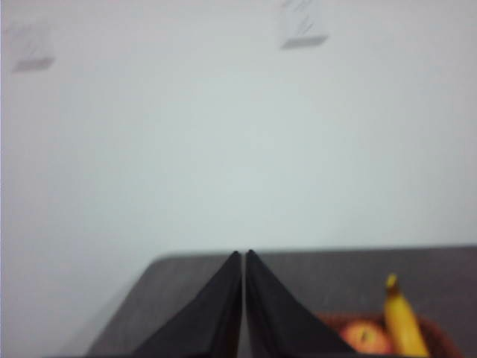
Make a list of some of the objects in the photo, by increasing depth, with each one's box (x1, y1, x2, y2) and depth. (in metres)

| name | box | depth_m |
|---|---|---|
| red apple | [340, 320, 393, 354] | 0.391 |
| brown bowl | [317, 313, 464, 358] | 0.406 |
| yellow banana | [384, 274, 429, 357] | 0.409 |

